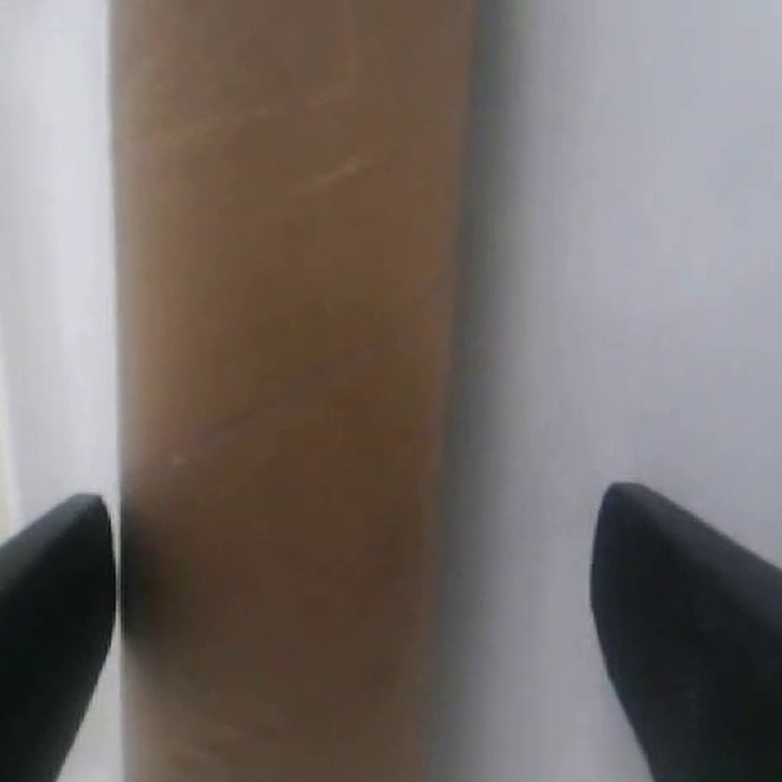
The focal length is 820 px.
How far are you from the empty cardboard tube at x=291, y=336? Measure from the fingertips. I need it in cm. It measures 4.0 centimeters.
